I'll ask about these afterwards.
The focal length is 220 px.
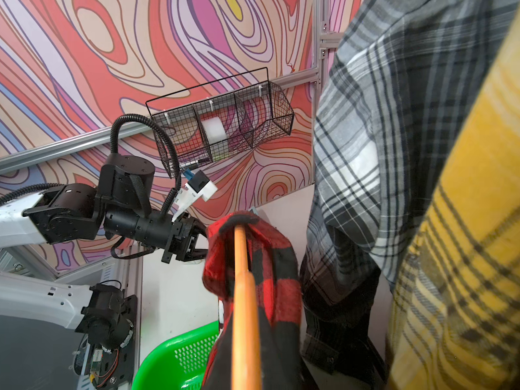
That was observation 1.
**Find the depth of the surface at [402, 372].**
The surface at [402, 372] lies at roughly 5.9 in from the camera.

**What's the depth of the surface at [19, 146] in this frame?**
The surface at [19, 146] has a depth from the camera of 20.2 in.

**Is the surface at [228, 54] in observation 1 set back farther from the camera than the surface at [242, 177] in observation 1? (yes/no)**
no

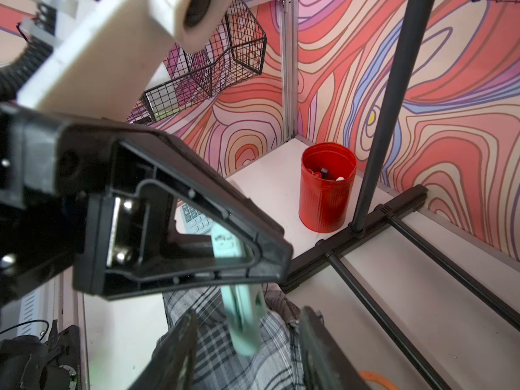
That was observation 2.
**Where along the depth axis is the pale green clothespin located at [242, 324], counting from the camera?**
The range from the camera to the pale green clothespin located at [242, 324] is 3.9 in.

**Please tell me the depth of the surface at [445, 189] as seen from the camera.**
The camera depth at the surface at [445, 189] is 19.2 in.

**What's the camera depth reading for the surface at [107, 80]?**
The surface at [107, 80] lies at roughly 3.5 in from the camera.

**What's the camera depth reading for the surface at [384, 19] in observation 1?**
Along the camera's viewing axis, the surface at [384, 19] in observation 1 is 6.2 in out.

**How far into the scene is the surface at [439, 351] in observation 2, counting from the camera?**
The camera's distance to the surface at [439, 351] in observation 2 comes out to 13.5 in.

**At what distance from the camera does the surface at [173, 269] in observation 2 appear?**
From where the picture was taken, the surface at [173, 269] in observation 2 is about 3.7 in away.

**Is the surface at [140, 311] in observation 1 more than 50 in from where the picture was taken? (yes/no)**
no

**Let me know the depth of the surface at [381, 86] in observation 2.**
From where the picture was taken, the surface at [381, 86] in observation 2 is about 19.7 in away.

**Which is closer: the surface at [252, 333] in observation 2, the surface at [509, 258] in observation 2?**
Weighing the surface at [252, 333] in observation 2 against the surface at [509, 258] in observation 2 for camera distance, the nearer is the surface at [252, 333] in observation 2.

